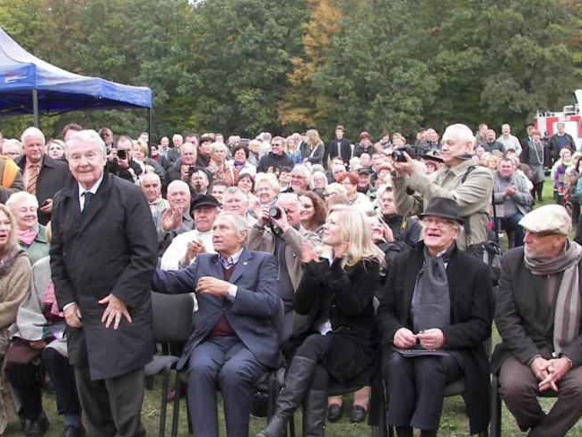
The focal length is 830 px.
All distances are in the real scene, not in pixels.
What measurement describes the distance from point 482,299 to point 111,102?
10.8 metres

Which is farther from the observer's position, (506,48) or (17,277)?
(506,48)

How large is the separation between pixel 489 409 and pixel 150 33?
122 ft

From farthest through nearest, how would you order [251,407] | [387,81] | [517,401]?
[387,81] → [251,407] → [517,401]

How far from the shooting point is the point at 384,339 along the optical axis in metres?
4.62

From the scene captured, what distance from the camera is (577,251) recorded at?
14.4ft

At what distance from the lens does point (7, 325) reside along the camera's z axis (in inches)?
203

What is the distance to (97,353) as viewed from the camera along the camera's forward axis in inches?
177

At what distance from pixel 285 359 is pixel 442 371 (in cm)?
108

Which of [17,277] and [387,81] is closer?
[17,277]

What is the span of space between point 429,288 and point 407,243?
1657 millimetres

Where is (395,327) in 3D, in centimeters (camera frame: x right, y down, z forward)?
(57, 60, 454)

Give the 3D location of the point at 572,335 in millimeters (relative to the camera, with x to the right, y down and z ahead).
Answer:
(1483, 613, 4353)

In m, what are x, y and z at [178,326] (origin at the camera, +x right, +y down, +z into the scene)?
(-0.71, 0.68, 5.19)

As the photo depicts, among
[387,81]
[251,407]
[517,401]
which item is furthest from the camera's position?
[387,81]

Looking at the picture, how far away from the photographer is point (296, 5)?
37.5 metres

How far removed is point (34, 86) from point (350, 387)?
7.99 m

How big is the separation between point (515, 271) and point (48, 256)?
2.94 meters

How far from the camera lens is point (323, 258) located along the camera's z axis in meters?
4.59

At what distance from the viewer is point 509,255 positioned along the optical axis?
4.53 meters

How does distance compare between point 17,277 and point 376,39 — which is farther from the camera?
point 376,39

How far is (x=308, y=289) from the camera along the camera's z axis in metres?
4.63

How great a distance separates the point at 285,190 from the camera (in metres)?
7.83
